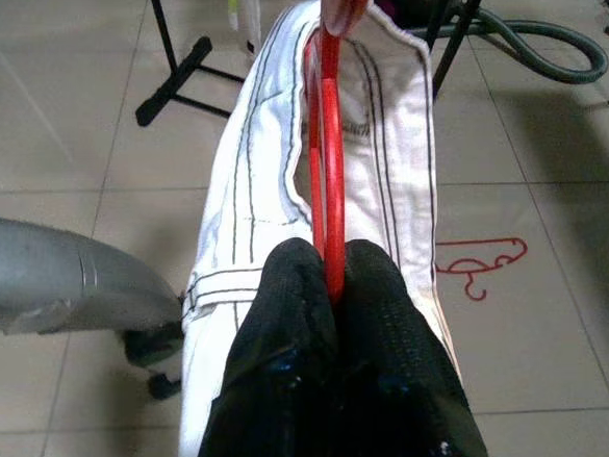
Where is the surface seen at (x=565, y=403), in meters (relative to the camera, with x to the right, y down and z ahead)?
(0.543, 0.364, 0.889)

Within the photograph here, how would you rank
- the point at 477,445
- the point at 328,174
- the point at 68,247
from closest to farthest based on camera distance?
the point at 477,445 < the point at 328,174 < the point at 68,247

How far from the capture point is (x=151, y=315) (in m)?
0.49

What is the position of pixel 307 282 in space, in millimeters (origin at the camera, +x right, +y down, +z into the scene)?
(0, 9, 71)

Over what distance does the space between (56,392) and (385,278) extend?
0.95 m

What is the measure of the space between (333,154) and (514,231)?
1.12 m

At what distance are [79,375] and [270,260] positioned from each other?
91.2 cm

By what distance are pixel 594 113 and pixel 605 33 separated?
1.118 feet

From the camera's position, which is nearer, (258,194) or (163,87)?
(258,194)

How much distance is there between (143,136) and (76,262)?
0.84 m

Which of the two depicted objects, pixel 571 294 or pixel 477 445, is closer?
pixel 477 445

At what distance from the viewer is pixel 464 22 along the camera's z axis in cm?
93.8

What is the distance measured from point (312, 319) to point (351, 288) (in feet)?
0.04

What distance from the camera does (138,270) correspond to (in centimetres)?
47.1

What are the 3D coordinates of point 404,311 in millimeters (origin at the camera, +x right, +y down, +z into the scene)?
(16, 13, 67)

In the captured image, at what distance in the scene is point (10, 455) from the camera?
0.76 m

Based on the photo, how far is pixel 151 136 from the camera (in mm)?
1135

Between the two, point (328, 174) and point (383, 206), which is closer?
point (328, 174)

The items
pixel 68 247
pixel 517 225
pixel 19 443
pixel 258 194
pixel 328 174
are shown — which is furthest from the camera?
pixel 517 225

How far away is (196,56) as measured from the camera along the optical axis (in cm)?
124.1

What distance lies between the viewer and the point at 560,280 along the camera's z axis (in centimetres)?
101.5

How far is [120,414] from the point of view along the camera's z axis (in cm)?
80.8

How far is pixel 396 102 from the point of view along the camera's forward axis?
0.541 feet
